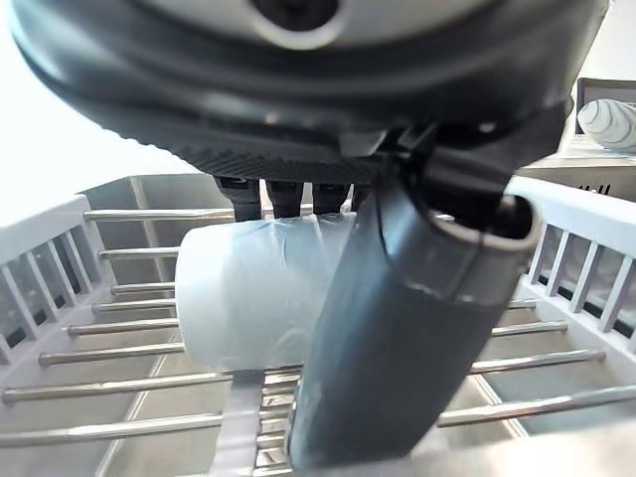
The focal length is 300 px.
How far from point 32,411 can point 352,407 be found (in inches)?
5.43

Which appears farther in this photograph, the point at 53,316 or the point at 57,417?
the point at 53,316

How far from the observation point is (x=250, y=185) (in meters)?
0.113

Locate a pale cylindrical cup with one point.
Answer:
(257, 292)

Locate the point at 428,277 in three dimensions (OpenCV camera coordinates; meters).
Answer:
(0.017, 0.005, 0.054)

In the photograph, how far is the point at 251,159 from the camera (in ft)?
0.234

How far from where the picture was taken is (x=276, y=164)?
0.245 ft

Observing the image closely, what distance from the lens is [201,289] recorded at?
9.8 cm

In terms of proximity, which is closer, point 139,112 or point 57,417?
point 139,112

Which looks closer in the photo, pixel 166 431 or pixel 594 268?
pixel 166 431

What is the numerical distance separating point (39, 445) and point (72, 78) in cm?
13.1

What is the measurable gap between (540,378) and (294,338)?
0.473 ft

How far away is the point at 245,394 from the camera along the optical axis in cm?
10.7

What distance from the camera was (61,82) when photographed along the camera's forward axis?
4.9 cm

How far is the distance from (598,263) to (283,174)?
181mm

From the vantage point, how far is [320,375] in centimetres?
7.2

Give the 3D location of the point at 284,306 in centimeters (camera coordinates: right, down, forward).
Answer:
(-1.5, 1.8, 9.6)

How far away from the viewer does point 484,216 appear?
59 mm
